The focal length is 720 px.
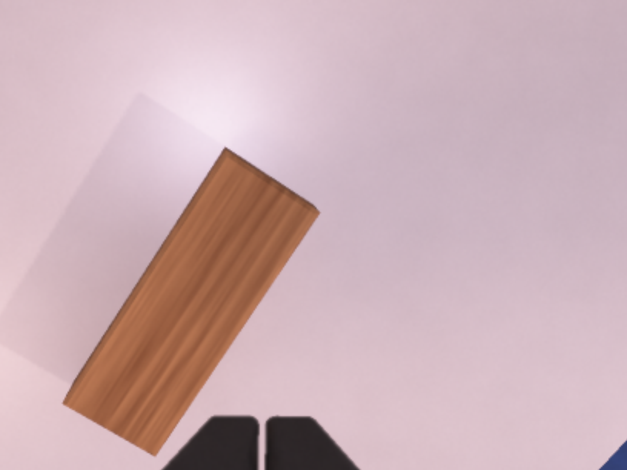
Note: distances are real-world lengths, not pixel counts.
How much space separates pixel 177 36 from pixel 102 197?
0.037 metres

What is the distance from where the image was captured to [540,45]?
0.511ft

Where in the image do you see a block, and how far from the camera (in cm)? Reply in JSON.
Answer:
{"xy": [191, 303], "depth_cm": 14.1}

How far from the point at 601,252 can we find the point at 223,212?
0.086 m

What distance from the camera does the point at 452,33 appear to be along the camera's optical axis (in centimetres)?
15.3

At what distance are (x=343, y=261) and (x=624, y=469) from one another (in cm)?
8.6

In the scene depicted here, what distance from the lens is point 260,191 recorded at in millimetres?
139

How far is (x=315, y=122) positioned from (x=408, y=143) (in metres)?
0.020

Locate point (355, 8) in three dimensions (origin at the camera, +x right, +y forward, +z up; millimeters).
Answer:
(8, 149, 46)

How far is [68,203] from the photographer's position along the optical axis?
0.148 meters

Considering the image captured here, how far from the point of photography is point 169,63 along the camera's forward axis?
0.146 metres

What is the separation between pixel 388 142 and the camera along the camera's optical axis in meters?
0.155

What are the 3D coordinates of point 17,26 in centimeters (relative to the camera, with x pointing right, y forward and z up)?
(-5.9, 14.1, 4.2)

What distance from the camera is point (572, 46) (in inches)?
6.17

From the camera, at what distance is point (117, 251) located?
0.152 m
